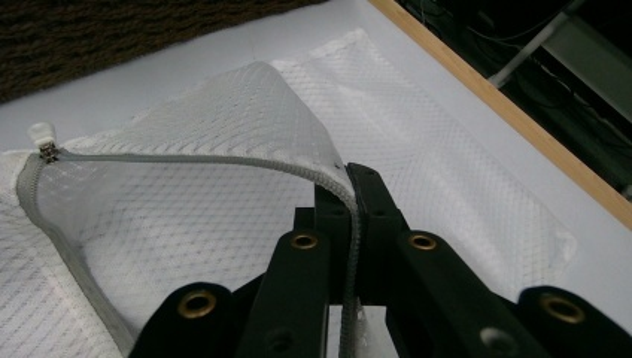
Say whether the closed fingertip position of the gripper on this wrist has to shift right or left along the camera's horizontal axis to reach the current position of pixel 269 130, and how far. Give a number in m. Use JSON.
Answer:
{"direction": "left", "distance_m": 0.025}

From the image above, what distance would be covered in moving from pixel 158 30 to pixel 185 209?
140 mm

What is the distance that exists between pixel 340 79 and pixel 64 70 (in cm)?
20.6

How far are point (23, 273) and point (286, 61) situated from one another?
233 millimetres

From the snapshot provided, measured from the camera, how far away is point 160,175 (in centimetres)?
20.9

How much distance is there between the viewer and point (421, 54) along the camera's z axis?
346 millimetres

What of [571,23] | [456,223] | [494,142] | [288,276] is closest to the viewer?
[288,276]

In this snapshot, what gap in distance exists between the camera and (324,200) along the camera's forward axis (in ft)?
0.290

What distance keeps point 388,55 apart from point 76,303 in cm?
32.0

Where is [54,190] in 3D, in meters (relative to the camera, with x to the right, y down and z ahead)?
(-0.144, 0.006, 0.177)

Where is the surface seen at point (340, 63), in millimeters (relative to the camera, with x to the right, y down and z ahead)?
(24, -108, 303)

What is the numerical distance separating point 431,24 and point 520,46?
415 millimetres

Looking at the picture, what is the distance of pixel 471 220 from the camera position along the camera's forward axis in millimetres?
255

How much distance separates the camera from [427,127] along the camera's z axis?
29.1 centimetres

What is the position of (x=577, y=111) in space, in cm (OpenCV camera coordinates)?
(129.2, -33.3, 158.5)

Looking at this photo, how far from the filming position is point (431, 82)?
1.075ft

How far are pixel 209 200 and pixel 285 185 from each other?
0.170ft

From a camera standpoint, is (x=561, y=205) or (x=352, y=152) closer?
(x=352, y=152)

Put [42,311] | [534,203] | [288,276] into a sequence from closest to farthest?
[288,276]
[42,311]
[534,203]

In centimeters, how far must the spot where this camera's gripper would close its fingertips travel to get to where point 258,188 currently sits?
11.9

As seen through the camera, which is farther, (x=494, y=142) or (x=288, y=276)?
(x=494, y=142)

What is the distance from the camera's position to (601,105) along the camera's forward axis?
1490 millimetres

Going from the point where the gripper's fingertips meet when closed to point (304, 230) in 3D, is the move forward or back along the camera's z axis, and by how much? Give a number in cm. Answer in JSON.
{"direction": "back", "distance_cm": 3.6}

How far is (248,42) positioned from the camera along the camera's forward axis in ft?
0.948

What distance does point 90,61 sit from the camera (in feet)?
0.728

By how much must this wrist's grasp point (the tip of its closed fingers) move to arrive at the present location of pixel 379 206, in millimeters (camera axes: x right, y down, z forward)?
(7, 1, -30)

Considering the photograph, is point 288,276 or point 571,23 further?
point 571,23
